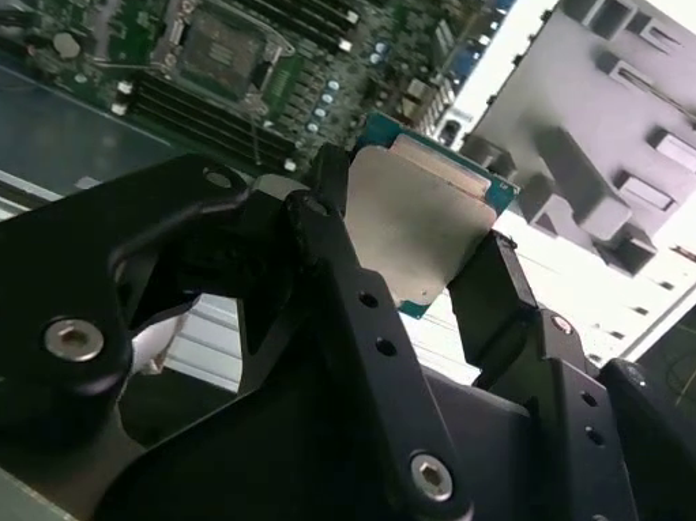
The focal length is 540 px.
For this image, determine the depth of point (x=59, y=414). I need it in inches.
2.3 in
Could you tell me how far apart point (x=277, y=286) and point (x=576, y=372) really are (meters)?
0.058 m
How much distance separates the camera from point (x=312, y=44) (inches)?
16.9 in
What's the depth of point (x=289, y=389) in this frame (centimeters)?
7.6 cm
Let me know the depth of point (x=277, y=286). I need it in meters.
0.105 m
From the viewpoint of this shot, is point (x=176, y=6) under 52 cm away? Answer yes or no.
yes
